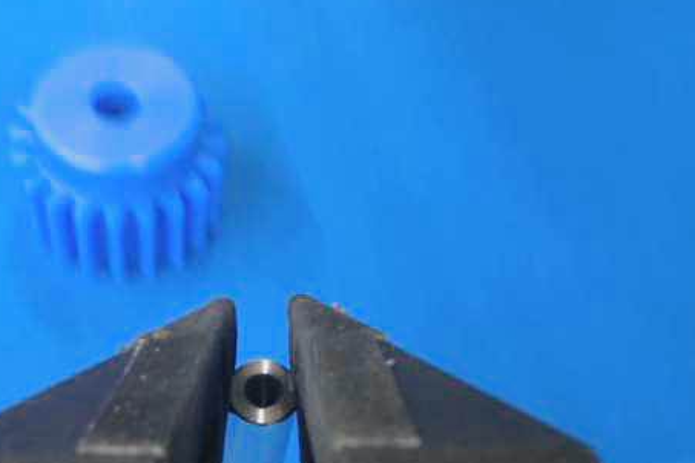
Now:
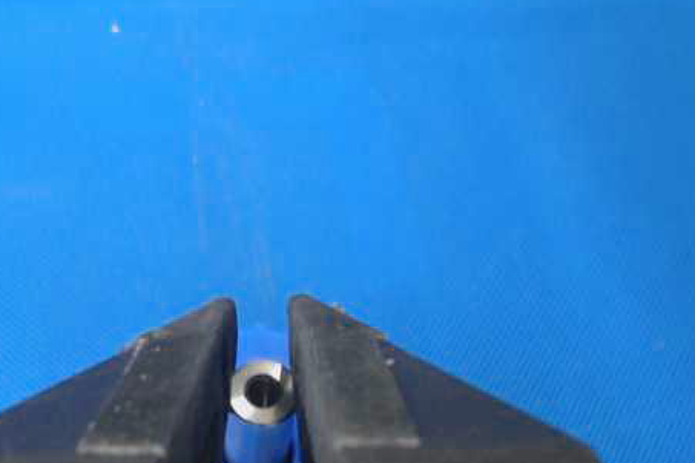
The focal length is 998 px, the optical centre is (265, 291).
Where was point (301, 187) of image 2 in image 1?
[163, 20]
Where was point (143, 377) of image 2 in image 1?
on the gripper
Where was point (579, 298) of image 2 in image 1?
[356, 75]
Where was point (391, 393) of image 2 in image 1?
on the gripper
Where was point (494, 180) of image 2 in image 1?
[299, 10]
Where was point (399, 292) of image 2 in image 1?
[231, 76]
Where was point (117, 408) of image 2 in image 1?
on the gripper
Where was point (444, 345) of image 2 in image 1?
[262, 105]
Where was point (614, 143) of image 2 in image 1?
out of view
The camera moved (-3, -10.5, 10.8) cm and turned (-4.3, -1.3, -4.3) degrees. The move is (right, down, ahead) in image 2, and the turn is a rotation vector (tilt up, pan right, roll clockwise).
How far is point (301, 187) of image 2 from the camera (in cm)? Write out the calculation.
Match in image 1: (163, 20)
Lens distortion: small
Corrected for the turn = (163, 20) rotated by (4.3, 1.3, 4.3) degrees = (208, -68)
Disparity in y = -68 - 187 = -255 px
Pixels from centre = -68 - 291 = -359 px
Depth = (focal length · move down - pixels from centre · move ahead) / disparity = (998 · (-10.5) - (-359) · 10.8) / (-255) = (-10479 - (-3877.2)) / (-255) = -6601.8 / (-255) = 25.9 cm
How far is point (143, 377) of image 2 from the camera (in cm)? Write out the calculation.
Match in image 1: it moves with the camera, so can't triangulate
Estimated depth ≈ 10.8 cm
